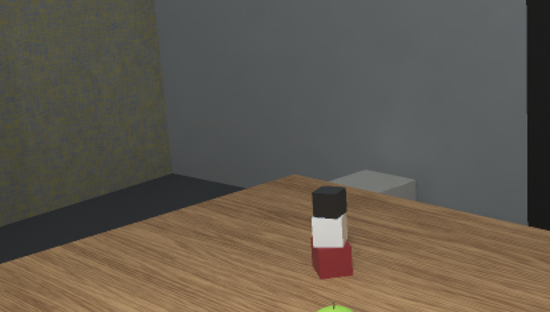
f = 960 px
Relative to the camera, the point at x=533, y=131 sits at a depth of 2.62 metres.
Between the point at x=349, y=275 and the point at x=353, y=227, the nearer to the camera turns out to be the point at x=349, y=275.
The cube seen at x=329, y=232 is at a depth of 1.44 metres.
